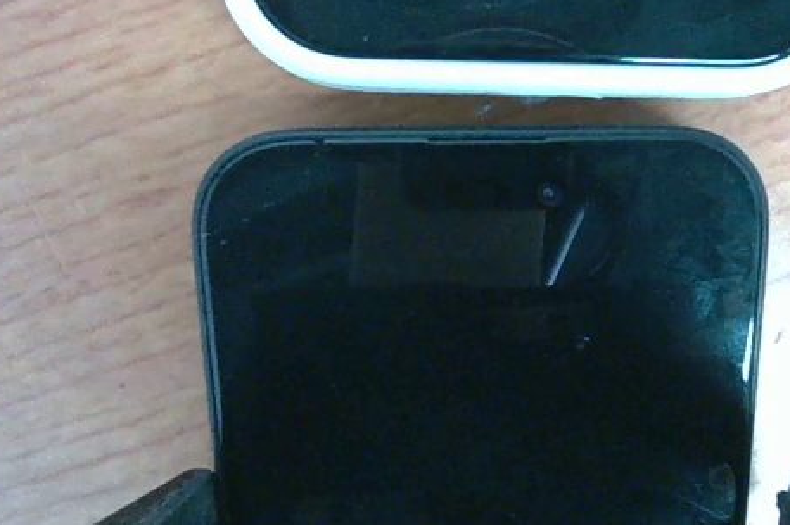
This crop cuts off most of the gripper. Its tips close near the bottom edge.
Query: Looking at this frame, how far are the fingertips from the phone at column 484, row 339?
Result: 2.8 cm from the fingertips.
